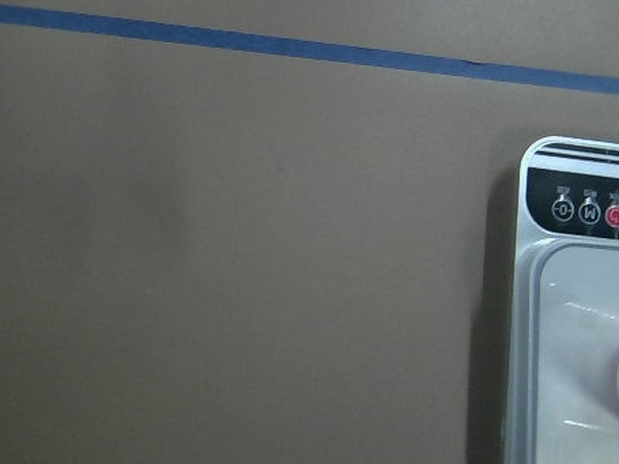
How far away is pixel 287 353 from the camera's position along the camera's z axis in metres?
0.331

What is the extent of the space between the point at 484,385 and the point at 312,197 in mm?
135

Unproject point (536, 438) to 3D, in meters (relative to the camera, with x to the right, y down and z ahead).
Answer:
(0.108, 0.098, 0.303)

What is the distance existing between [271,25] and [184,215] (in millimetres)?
115

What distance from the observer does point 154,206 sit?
1.083 feet

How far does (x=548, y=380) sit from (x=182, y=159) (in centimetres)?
21.4

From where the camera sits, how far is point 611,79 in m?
0.358

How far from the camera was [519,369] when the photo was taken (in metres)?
0.312

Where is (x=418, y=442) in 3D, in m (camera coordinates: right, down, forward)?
(0.056, 0.109, 0.333)

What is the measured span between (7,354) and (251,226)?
0.444 ft

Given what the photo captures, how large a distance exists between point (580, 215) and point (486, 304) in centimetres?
6.7

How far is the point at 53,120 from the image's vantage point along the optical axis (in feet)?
1.079

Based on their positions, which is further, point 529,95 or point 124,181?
point 529,95

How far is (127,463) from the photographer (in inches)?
12.59

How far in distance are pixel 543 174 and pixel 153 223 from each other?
0.205 meters

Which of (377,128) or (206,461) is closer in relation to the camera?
(206,461)

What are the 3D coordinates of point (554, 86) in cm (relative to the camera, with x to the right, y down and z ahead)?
(13.9, -8.3, 35.5)

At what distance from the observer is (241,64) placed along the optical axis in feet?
1.115

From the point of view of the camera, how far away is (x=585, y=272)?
31.1 cm

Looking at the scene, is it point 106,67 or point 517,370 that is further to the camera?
point 106,67

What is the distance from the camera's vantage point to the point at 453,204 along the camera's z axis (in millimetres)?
344
